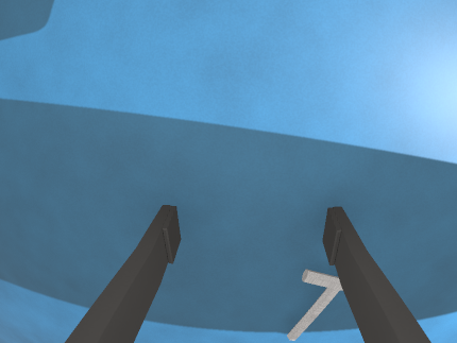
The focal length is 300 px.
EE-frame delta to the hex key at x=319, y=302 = 1.4 inches right, 2.0 inches down, 0.0 inches back.
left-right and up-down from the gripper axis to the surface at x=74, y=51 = 2.8 inches left, 2.9 inches up.
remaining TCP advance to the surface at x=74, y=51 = 0.2 inches.
